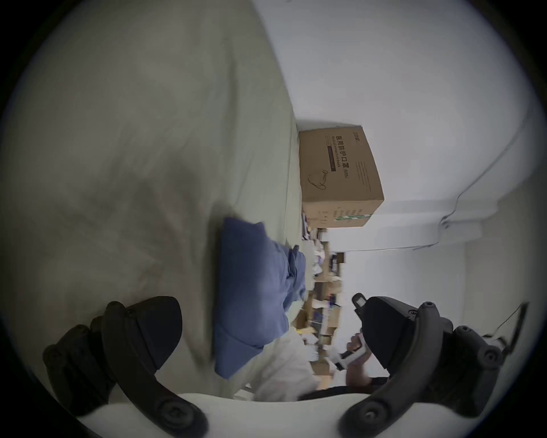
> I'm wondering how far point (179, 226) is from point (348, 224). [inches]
50.9 inches
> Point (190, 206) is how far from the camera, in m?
0.117 metres
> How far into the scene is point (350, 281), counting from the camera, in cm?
288.2 centimetres
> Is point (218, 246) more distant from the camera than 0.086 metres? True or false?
true
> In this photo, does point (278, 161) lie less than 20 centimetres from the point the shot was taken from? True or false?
false
